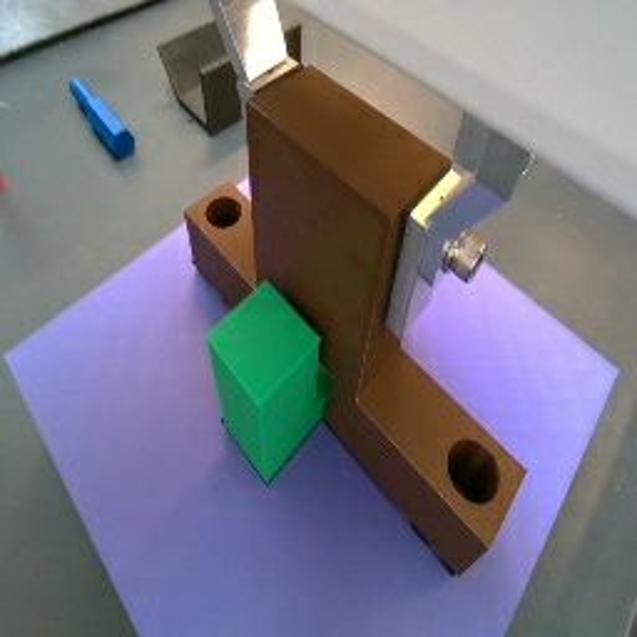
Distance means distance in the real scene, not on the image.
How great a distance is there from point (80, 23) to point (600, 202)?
1.899 ft

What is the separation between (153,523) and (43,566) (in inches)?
3.51

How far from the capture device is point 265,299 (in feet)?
0.49

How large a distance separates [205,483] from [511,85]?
158 millimetres

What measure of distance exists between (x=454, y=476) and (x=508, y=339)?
73 millimetres

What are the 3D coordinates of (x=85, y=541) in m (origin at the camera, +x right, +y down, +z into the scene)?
(-0.121, 0.089, 0.208)

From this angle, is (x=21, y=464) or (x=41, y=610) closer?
(x=41, y=610)

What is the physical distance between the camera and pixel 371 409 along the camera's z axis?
0.16 meters

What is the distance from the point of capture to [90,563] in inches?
8.00

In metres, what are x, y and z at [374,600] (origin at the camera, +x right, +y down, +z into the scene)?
(0.025, 0.083, 0.152)

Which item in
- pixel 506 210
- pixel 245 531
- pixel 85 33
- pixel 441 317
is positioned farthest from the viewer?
pixel 85 33

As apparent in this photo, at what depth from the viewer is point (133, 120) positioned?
0.39 m

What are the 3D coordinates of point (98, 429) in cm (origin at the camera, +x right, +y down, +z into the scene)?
(-9.9, 3.8, 18.1)

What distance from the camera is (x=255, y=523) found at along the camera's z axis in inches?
6.46

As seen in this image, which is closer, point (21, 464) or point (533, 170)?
point (21, 464)

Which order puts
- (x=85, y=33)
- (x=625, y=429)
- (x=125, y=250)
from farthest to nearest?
(x=85, y=33) > (x=125, y=250) > (x=625, y=429)

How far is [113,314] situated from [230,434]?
8.6 cm

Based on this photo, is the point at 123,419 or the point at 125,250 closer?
the point at 123,419

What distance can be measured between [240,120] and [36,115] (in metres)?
0.20

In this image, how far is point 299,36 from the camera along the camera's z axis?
394mm

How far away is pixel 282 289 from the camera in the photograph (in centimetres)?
17.1

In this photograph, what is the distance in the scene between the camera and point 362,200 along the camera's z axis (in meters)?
0.11

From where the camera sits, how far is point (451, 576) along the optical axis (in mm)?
158
